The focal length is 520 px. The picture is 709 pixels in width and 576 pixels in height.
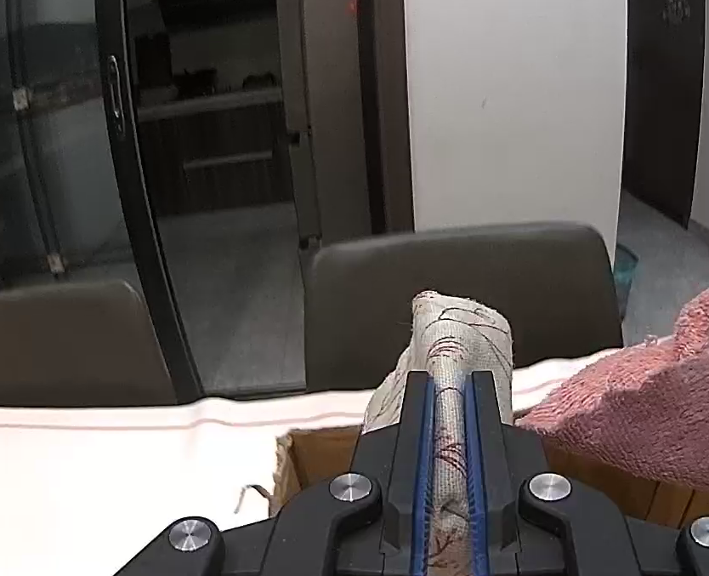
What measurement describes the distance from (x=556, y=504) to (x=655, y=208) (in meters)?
3.334

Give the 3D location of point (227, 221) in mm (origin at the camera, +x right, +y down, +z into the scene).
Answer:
(-816, -408, 3248)

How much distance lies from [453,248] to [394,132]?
716 mm

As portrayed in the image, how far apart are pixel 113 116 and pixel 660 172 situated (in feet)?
9.453

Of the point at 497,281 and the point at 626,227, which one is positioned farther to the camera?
the point at 626,227

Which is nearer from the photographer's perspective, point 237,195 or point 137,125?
point 137,125

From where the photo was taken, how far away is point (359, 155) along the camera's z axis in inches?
55.64

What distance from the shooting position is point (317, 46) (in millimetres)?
1319

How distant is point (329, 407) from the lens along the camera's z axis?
20.10 inches

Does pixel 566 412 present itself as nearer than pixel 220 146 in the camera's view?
Yes

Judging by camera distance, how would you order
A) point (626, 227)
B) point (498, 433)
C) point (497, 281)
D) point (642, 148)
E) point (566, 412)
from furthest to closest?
point (642, 148) → point (626, 227) → point (497, 281) → point (566, 412) → point (498, 433)

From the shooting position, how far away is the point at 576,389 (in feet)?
0.515

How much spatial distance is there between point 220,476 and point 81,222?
1.249m

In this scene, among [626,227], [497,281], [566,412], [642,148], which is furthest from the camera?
[642,148]

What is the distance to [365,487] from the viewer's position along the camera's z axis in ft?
0.269

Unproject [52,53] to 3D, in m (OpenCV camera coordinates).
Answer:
(-0.877, -0.617, 1.178)

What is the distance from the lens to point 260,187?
3.223 meters

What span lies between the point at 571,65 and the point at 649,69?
209.9cm

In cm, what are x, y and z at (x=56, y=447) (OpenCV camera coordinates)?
(-32.6, 17.1, 47.8)

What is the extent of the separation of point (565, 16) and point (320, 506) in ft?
4.358

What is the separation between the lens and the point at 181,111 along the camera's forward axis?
3.001m

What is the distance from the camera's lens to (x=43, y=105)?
1.242 m

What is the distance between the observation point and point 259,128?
3.073 m
